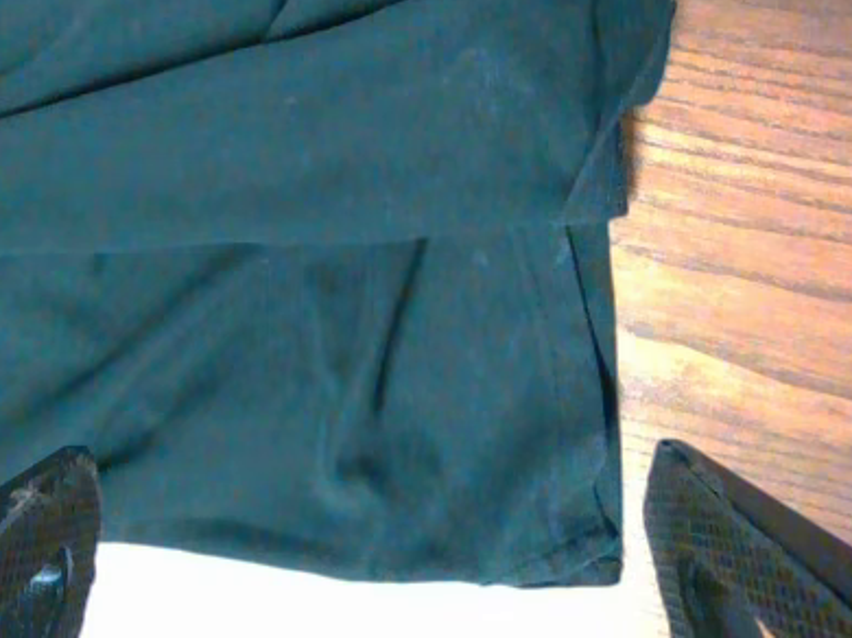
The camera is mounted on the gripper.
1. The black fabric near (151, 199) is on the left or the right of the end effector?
Left.
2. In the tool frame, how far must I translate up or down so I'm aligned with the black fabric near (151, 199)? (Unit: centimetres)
2.5 cm down.
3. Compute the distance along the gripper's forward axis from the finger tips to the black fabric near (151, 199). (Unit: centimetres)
17.6 cm.
